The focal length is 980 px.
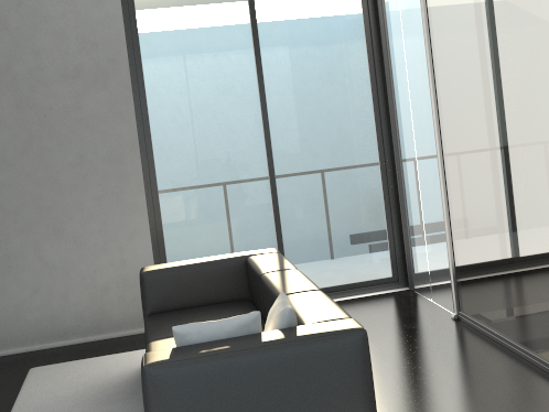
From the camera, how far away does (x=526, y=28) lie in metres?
4.90

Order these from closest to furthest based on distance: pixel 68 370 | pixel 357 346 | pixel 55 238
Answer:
1. pixel 357 346
2. pixel 68 370
3. pixel 55 238

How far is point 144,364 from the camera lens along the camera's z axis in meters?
3.98

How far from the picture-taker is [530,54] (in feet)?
16.1

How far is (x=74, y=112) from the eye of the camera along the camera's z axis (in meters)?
7.56

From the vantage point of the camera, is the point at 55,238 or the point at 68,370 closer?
the point at 68,370

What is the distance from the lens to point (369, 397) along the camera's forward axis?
13.4 ft

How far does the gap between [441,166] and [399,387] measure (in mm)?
1857

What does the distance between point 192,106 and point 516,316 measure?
3.29 meters

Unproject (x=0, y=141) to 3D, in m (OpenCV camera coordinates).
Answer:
(-2.02, -0.48, 7.51)

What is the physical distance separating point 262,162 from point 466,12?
2.60 meters

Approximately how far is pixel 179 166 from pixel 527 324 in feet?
10.9

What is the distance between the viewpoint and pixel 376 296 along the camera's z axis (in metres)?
7.91

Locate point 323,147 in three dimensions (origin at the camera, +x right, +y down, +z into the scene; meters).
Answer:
(0.40, -0.48, 7.97)

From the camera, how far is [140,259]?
7.72 metres

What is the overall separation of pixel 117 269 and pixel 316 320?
366cm

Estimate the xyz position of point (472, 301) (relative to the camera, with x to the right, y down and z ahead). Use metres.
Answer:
(1.31, 0.63, 6.43)

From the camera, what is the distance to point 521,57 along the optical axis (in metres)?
5.01

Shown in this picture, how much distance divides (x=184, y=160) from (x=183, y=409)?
4.03 m

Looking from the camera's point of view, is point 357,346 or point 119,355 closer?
point 357,346

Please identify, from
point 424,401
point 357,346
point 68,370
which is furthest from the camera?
point 68,370

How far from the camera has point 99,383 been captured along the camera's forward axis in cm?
636

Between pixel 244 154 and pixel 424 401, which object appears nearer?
pixel 424 401
